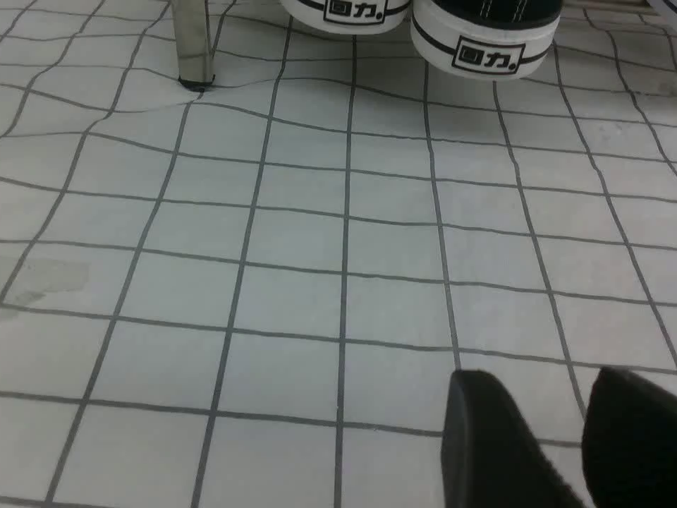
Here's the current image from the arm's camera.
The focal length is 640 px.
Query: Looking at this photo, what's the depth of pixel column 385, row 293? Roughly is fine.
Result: 29 centimetres
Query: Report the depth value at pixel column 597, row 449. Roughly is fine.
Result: 11 centimetres
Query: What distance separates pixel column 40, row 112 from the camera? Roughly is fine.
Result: 36 centimetres
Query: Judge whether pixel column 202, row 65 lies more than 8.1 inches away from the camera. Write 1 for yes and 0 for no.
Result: 1
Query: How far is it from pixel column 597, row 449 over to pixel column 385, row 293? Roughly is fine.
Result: 18 centimetres
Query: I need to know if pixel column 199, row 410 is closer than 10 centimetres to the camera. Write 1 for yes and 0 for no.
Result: 0
